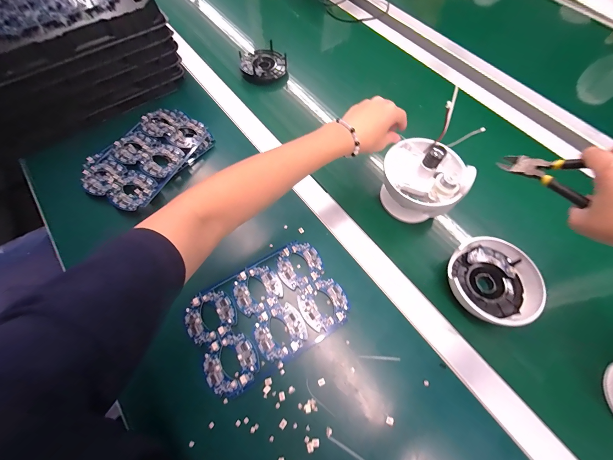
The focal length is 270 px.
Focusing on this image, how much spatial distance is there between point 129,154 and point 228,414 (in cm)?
43.4

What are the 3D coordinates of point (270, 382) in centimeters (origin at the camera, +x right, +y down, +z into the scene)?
(-4.4, 18.8, 32.9)

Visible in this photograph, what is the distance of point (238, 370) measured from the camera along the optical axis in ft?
1.089

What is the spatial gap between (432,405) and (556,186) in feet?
0.933

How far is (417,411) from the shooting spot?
321 mm

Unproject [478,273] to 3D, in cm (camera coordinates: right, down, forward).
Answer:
(24.9, 6.3, 38.6)

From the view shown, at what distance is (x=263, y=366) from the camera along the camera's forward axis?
33.5cm

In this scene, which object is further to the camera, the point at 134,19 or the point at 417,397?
the point at 134,19

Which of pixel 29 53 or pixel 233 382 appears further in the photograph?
pixel 29 53

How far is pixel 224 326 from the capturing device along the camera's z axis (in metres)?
0.348

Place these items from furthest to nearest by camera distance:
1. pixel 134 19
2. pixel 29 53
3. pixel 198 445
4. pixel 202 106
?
1. pixel 202 106
2. pixel 134 19
3. pixel 29 53
4. pixel 198 445

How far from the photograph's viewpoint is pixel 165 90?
0.548 metres

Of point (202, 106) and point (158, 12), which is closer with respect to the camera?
point (158, 12)

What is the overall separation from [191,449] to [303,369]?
15.1cm

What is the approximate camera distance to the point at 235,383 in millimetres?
322

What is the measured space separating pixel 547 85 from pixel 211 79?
125.4cm

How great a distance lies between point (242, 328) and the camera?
1.162ft

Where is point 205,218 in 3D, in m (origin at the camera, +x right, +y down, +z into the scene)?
(-0.097, -0.011, 0.256)

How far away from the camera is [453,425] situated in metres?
0.314

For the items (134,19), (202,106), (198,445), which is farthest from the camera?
(202,106)

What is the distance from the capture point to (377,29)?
67.9 cm

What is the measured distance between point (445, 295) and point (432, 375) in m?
0.139

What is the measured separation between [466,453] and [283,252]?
12.63 inches
